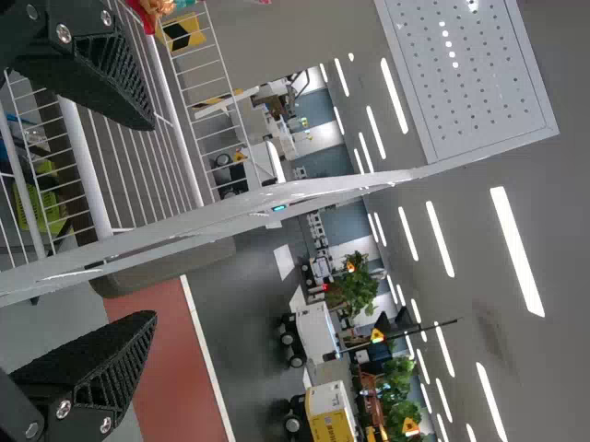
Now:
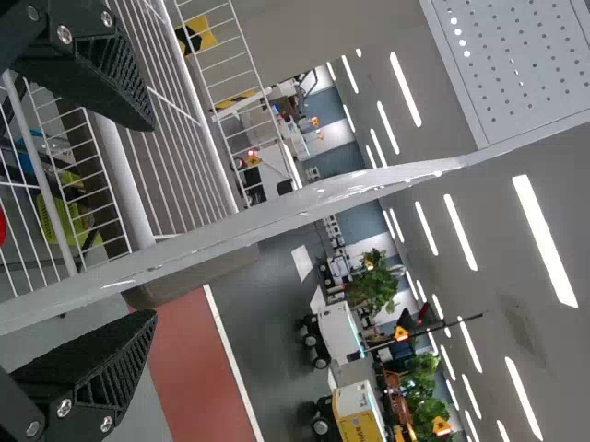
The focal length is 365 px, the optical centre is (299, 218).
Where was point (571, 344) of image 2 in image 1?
[537, 352]
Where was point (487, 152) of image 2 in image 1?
[435, 166]
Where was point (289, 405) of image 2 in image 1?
[263, 402]
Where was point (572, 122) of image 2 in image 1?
[513, 144]
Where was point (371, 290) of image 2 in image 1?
[351, 292]
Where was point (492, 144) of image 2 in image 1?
[440, 159]
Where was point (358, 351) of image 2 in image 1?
[333, 351]
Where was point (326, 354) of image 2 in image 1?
[303, 353]
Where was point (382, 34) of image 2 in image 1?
[369, 42]
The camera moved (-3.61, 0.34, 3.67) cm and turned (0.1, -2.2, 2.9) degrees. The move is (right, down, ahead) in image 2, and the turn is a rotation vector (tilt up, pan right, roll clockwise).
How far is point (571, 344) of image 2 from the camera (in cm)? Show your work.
Match in image 1: (537, 352)
Lens distortion: small
Without the rotation = (537, 352) rotated by (-0.1, 2.2, -2.9) degrees = (564, 343)
Disparity in x = 564 - 571 = -7 px, too small to triangulate
Depth ~ 357.9 cm
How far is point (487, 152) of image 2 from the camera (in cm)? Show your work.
Match in image 1: (435, 166)
Lens distortion: small
Without the rotation = (435, 166) rotated by (-0.1, 2.2, -2.9) degrees = (448, 159)
Disparity in x = 448 - 487 = -39 px
Pixels from centre = 448 - 299 = 149 px
Depth = (focal length * move right - pixels from centre * move ahead) / disparity = (365 * (-3.61) - 149 * 3.67) / (-39) = (-1317.65 - 546.83) / (-39) = -1864.48 / (-39) = 47.8 cm
